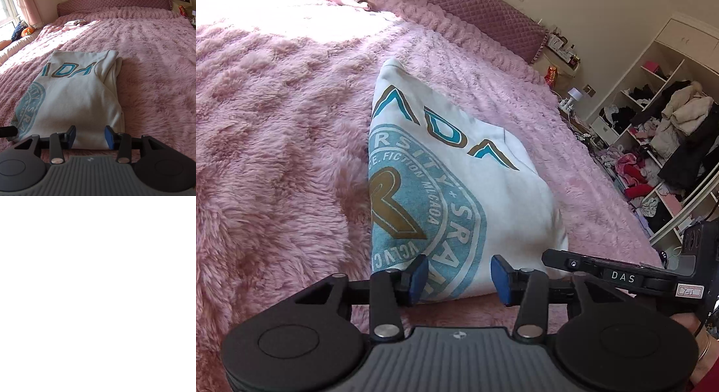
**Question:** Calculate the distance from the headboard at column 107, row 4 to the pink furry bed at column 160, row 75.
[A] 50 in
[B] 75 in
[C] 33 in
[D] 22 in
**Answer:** B

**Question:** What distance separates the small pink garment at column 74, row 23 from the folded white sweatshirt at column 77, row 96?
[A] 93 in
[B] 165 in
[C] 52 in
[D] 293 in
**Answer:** C

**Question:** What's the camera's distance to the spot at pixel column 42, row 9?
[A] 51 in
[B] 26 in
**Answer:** A

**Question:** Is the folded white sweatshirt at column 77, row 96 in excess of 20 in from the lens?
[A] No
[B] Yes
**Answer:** A

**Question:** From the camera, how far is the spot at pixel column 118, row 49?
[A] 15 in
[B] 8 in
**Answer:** A

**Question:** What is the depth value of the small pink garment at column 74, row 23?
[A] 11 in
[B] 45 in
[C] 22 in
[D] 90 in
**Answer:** B

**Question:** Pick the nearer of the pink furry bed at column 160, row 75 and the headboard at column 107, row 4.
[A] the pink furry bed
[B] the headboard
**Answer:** A

